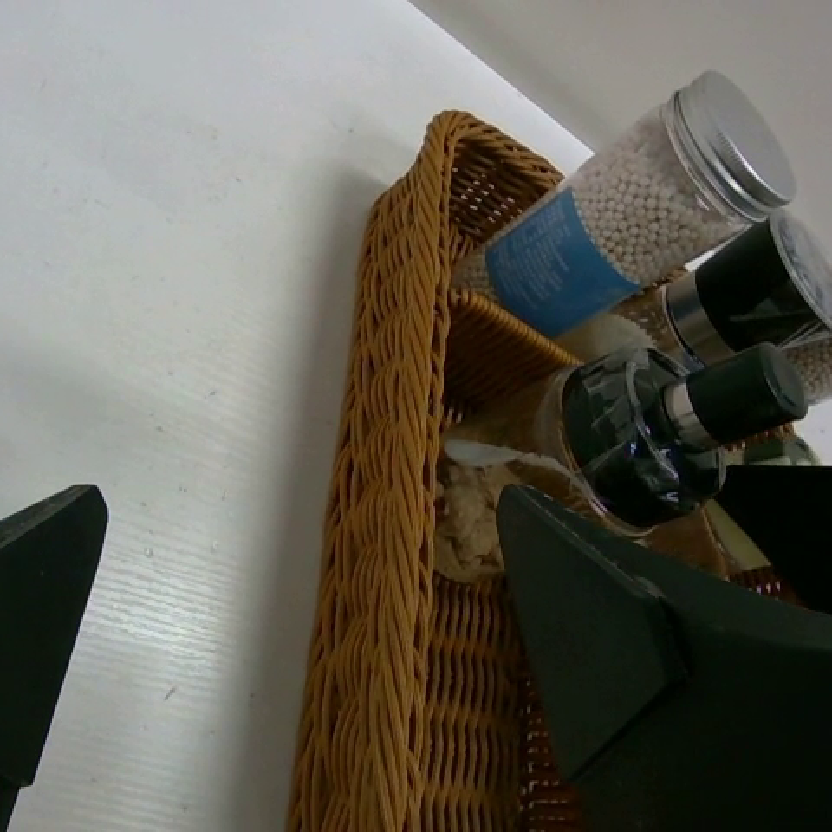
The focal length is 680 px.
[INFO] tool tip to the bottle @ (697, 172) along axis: 13.9 cm
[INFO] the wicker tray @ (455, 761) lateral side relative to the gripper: right
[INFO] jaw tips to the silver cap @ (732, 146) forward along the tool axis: 13.9 cm
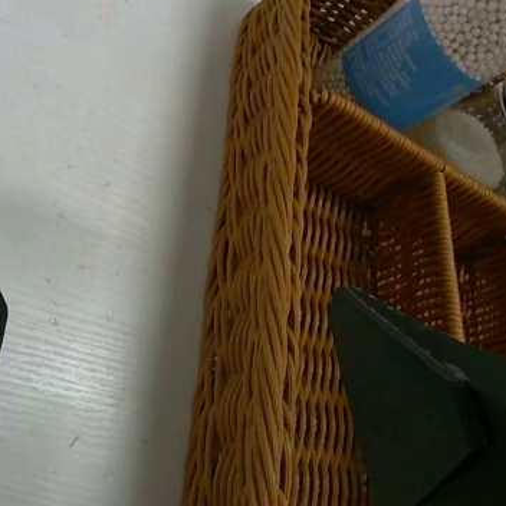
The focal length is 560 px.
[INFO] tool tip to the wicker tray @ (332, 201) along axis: 13.6 cm
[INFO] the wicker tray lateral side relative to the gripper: right
